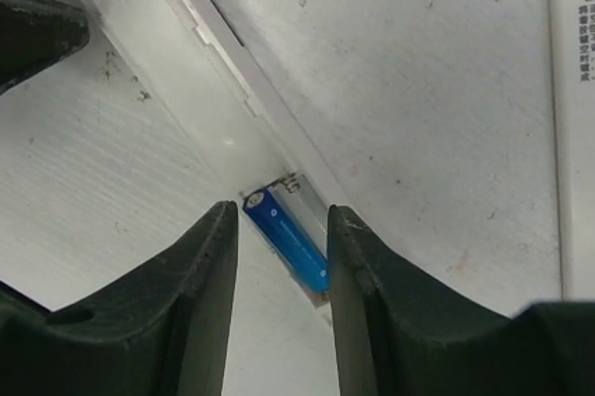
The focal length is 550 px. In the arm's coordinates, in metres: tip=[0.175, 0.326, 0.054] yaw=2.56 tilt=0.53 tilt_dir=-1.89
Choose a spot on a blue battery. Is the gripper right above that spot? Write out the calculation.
Blue battery: pixel (291, 244)
Spot straight below the gripper: (299, 161)
Gap right in the image ≈ -0.001 m
Gap up in the image ≈ -0.026 m
Image right, in the arm's axes = (cos(yaw), sin(yaw)) = (cos(2.56), sin(2.56)) = (-0.836, 0.549)
Image up, in the arm's axes = (-sin(yaw), cos(yaw)) = (-0.549, -0.836)
Move = gap right × image right + gap up × image up = -0.001 × (-0.836, 0.549) + (-0.026) × (-0.549, -0.836) = (0.015, 0.021) m
Goal = tip + move = (0.175, 0.326) + (0.015, 0.021) = (0.190, 0.347) m
Length of the move = √(0.015² + 0.021²) = 0.026 m
Lined up (within 0.02 m)? 0.026 ≥ 0.02, so no
